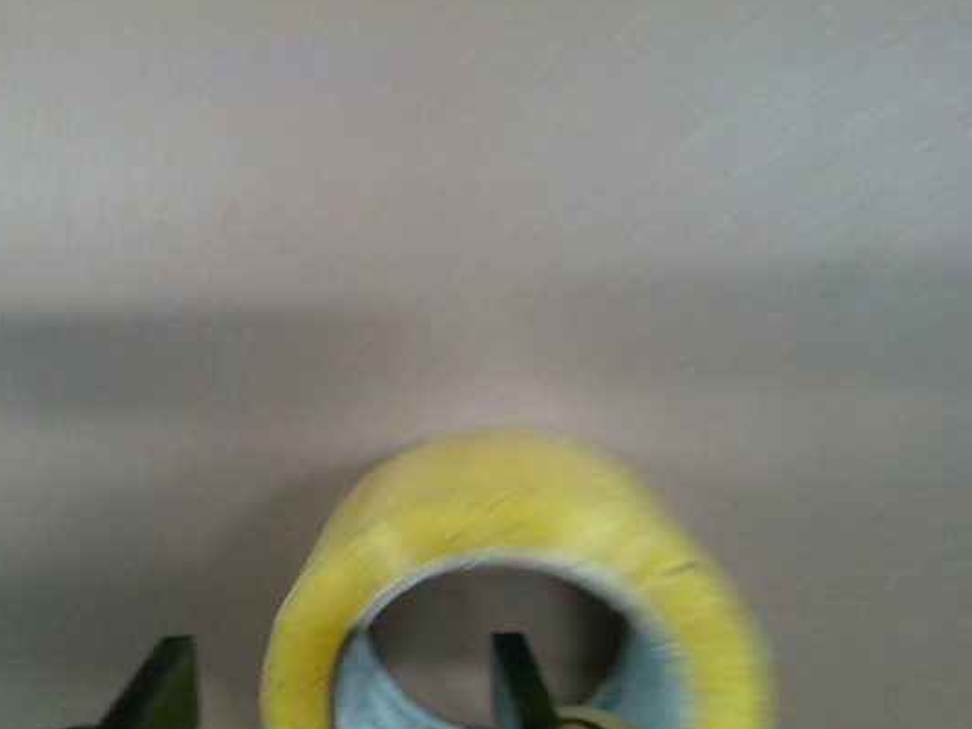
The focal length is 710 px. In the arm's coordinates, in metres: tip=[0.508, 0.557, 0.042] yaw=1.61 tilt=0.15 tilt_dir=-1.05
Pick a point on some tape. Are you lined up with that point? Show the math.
Tape: pixel (497, 483)
Going straight down, the gripper lands at: (345, 660)
Error right in the image ≈ 0.034 m
Error up in the image ≈ 0.045 m
Image right, in the arm's axes = (cos(yaw), sin(yaw)) = (cos(1.61), sin(1.61)) = (-0.039, 0.999)
Image up, in the arm's axes = (-sin(yaw), cos(yaw)) = (-0.999, -0.039)
Move = error right * image right + error up * image up = 0.034 * (-0.039, 0.999) + 0.045 * (-0.999, -0.039) = (-0.046, 0.032) m
Target = tip + move = (0.508, 0.557) + (-0.046, 0.032) = (0.462, 0.589) m
Distance to move = sqrt((-0.046)^2 + 0.032^2) = 0.056 m
Lined up (within 0.02 m)? 0.056 >= 0.02, so no
